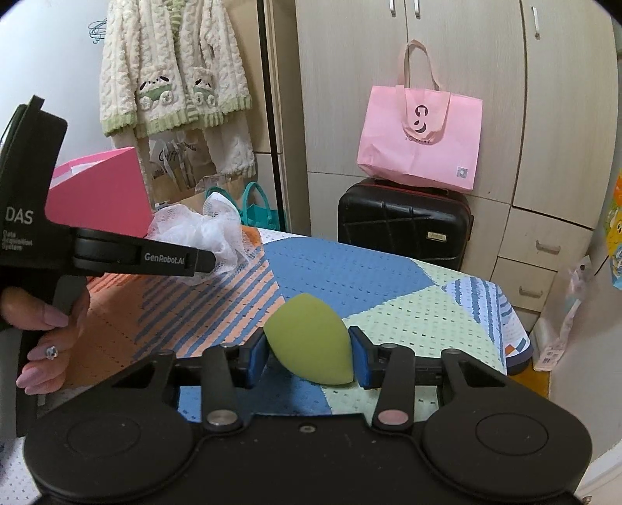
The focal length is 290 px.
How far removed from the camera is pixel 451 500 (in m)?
0.03

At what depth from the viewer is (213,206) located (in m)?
0.24

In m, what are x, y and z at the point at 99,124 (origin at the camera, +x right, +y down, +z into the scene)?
(-1.040, -0.737, 1.050)

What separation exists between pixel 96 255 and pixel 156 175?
1350 mm

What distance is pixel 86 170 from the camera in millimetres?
217

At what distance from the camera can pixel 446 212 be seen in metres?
0.64

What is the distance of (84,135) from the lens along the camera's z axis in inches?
39.61

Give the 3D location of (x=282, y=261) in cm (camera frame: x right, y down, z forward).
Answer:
(-2.1, -0.8, 25.6)

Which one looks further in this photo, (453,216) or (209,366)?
(453,216)

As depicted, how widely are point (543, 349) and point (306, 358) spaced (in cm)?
104.4

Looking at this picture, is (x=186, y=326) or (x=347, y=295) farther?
(x=347, y=295)

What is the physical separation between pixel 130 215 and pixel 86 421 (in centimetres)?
30.9

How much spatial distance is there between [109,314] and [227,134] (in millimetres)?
1043

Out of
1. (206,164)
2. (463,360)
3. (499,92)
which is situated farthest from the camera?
(206,164)

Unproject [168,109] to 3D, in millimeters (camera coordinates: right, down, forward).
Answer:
(-445, -523, 758)

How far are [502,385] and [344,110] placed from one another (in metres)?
0.91

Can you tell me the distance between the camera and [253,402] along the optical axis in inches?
5.67

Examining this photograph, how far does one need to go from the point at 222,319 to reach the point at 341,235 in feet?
2.10

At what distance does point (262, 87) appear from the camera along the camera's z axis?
96.0 cm

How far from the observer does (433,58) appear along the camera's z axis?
58.4 centimetres

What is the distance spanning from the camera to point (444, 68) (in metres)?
0.59

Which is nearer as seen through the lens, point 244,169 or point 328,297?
point 328,297

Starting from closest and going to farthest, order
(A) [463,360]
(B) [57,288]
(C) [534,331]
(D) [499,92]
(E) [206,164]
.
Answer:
(A) [463,360] < (B) [57,288] < (D) [499,92] < (C) [534,331] < (E) [206,164]
